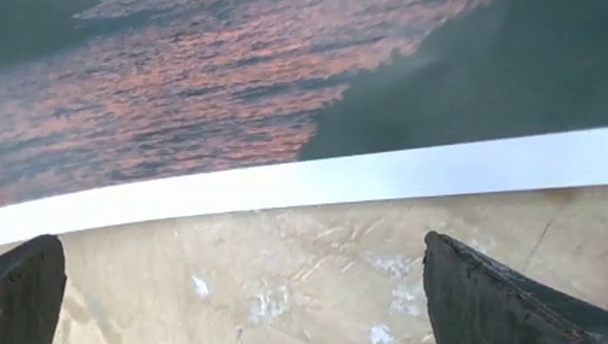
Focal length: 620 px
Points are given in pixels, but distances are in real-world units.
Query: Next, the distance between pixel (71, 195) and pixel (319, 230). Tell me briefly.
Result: Estimated: 118 millimeters.
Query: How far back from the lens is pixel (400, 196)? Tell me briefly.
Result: Roughly 219 millimeters.
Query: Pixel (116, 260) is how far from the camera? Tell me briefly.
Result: 273 millimeters.
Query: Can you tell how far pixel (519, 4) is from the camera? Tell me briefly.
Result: Roughly 193 millimeters from the viewpoint.
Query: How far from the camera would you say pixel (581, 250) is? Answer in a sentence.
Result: The depth is 200 millimeters.
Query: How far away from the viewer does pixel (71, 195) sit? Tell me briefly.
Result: Roughly 272 millimeters.
